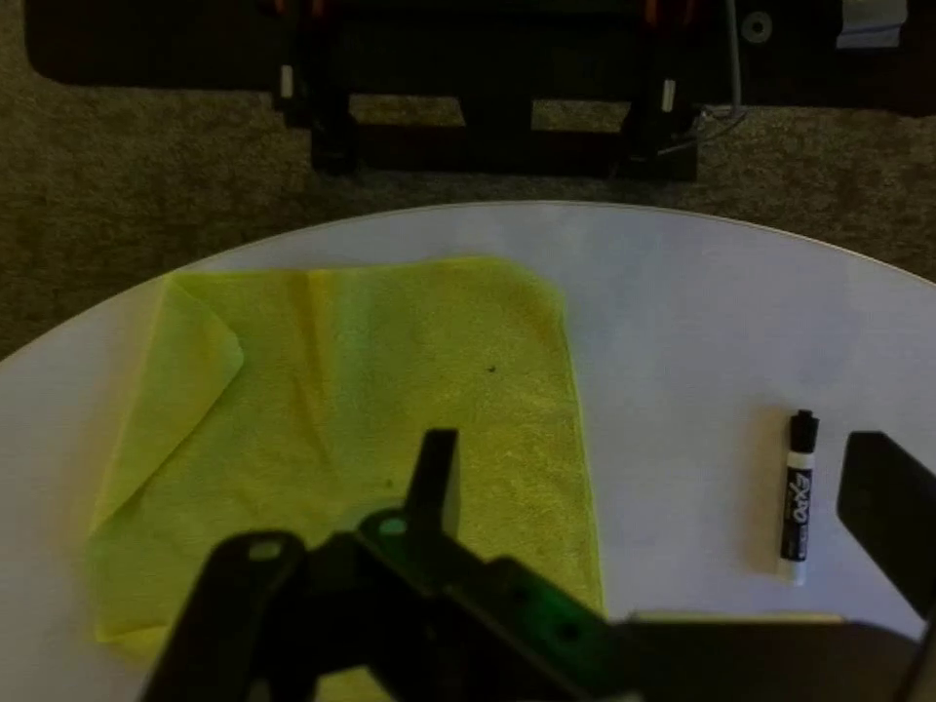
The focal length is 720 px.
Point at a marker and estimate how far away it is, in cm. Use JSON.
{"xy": [802, 427], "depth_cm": 49.0}
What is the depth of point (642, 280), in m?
0.487
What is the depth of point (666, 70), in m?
0.470
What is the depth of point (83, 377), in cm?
50.2
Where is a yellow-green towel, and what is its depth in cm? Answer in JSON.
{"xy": [313, 364], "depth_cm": 49.2}
